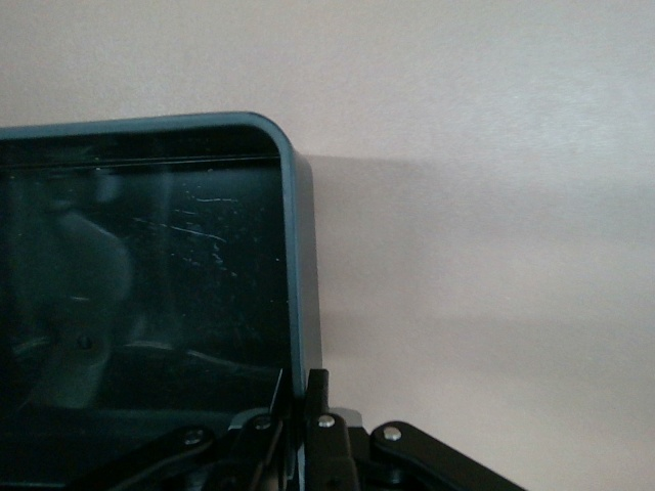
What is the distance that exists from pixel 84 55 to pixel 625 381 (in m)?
0.363

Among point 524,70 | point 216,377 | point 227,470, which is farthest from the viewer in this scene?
point 216,377

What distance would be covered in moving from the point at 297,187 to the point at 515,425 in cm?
22.0

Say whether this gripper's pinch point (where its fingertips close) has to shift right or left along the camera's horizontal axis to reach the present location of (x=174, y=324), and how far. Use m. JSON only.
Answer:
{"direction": "left", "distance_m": 0.076}

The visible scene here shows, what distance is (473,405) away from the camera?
0.246 metres

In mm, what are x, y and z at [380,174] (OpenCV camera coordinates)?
(27, -40, 218)

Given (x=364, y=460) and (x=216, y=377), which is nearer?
(x=364, y=460)

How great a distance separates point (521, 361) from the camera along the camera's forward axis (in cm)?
23.7

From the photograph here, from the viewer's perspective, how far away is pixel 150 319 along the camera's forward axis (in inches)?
8.72

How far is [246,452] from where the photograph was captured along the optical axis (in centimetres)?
9.9

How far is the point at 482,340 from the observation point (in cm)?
23.6

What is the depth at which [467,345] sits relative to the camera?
0.778ft

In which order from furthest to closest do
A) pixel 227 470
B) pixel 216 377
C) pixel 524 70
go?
pixel 216 377
pixel 524 70
pixel 227 470

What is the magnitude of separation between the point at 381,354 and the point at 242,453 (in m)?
0.154

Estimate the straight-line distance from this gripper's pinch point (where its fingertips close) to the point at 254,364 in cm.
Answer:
6.5

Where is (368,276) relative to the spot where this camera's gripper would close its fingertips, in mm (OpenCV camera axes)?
(33, -43, 67)

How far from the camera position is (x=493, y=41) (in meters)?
0.200

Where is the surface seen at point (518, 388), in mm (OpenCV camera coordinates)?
(116, 87, 241)

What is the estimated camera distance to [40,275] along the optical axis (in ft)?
0.731

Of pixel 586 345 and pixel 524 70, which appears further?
pixel 586 345

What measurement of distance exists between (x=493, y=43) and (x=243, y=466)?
0.215 m

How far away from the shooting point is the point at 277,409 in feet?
0.417

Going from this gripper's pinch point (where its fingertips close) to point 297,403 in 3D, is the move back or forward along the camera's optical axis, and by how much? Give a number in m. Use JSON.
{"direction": "back", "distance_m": 0.028}

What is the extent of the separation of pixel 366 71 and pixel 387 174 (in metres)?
0.055

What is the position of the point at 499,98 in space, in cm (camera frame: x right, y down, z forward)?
(8.9, -7.8, 20.5)

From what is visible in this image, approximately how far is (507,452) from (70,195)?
30.2 cm
